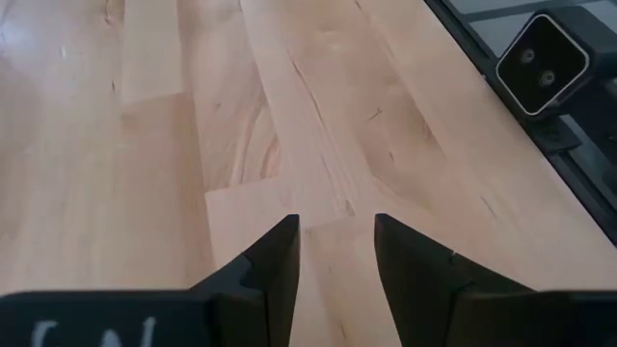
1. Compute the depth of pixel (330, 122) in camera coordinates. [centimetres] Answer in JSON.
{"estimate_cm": 19.3}
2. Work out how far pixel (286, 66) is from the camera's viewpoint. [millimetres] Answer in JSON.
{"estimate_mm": 218}
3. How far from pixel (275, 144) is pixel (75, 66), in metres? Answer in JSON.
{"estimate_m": 0.159}
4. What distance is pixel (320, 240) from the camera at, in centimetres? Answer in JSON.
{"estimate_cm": 15.5}
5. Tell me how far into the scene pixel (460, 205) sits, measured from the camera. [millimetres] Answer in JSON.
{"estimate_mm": 165}
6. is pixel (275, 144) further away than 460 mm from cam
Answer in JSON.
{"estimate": false}
